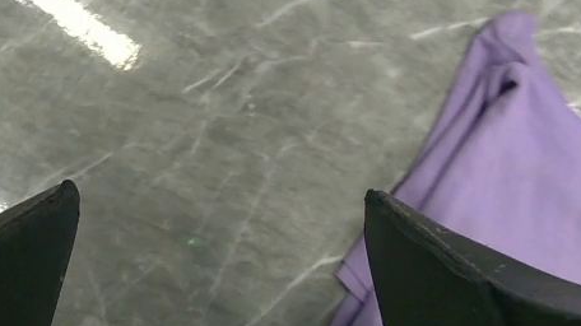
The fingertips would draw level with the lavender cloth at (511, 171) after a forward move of 11 cm.
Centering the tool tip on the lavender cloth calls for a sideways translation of 18 cm to the right.
